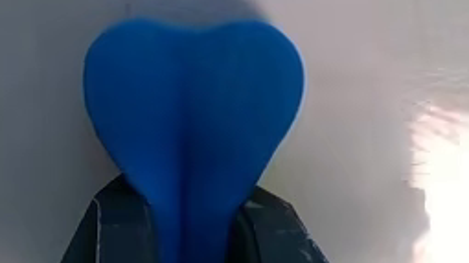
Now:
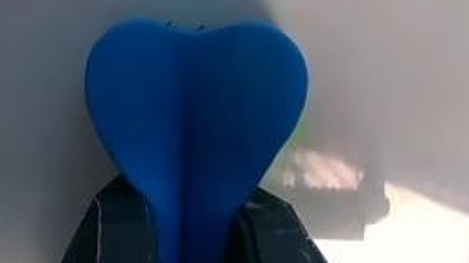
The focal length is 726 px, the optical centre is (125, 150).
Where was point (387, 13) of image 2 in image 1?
out of view
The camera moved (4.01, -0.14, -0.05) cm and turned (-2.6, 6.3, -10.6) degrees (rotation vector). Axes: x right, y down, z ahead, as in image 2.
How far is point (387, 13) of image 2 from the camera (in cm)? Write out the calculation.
In image 1: out of view, so can't triangulate
Depth ~ 11.9 cm
